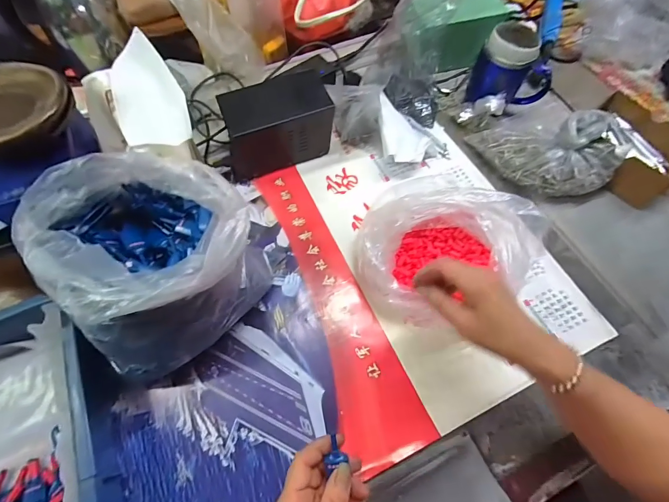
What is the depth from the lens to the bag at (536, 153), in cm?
53.8
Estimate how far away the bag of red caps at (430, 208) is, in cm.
45.2
